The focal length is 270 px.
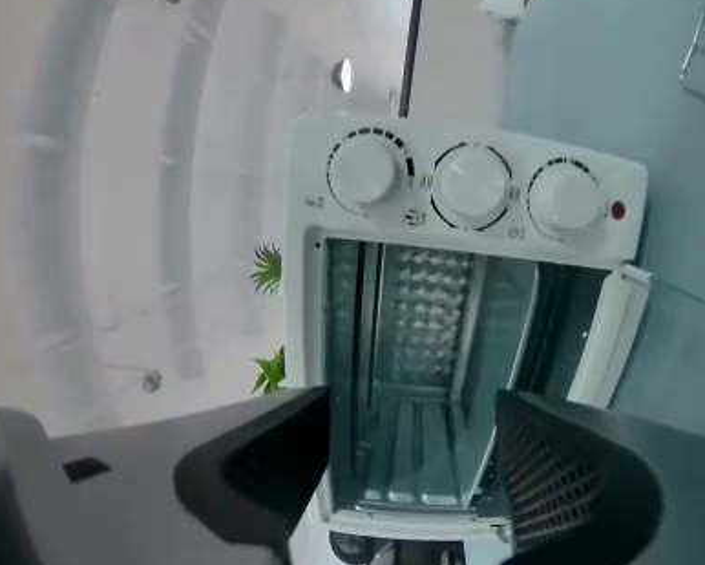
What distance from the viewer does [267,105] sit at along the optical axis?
12.050 feet

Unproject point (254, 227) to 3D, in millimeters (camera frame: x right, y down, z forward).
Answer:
(-1477, -797, 4112)

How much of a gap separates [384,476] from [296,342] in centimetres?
25.0

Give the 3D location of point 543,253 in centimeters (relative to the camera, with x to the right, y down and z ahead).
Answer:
(12.1, -1.8, 14.8)

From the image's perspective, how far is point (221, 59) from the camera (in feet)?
9.248

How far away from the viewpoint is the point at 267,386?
13.59 inches

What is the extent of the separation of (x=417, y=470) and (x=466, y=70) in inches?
32.31

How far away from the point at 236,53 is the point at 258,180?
69.62 inches

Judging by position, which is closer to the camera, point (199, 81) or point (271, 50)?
point (199, 81)

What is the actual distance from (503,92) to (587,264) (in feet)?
2.029

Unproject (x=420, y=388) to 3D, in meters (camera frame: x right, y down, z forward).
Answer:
(0.117, 0.193, 0.473)

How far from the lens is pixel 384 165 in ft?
0.470

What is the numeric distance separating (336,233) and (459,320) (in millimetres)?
321

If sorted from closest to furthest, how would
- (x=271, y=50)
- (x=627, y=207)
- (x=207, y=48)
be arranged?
(x=627, y=207), (x=207, y=48), (x=271, y=50)

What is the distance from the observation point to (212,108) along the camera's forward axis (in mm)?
3006

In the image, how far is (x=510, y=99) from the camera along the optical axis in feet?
1.542

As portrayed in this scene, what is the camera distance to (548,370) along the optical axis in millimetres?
220

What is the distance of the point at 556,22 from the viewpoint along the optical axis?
242mm

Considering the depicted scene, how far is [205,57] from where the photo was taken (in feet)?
8.629

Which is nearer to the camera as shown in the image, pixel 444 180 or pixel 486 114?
pixel 444 180

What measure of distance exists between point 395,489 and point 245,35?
4683mm

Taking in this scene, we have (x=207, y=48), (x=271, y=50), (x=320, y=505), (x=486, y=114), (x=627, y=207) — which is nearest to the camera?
(x=627, y=207)

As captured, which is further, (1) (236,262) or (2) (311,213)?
(1) (236,262)
